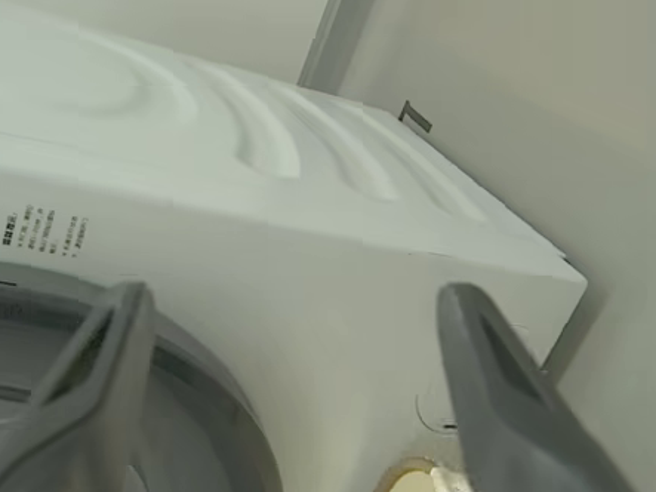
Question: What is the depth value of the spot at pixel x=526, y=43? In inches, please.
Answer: 30.4 inches

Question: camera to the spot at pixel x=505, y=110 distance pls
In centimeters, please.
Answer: 77.8 centimeters

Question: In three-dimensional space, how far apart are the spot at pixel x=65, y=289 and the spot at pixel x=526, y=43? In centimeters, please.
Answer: 57.1 centimeters

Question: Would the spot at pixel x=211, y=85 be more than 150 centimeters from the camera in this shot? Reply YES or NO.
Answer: NO

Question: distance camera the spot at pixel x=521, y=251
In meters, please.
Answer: 0.545 meters

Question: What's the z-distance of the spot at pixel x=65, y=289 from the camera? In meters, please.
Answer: 0.385 meters

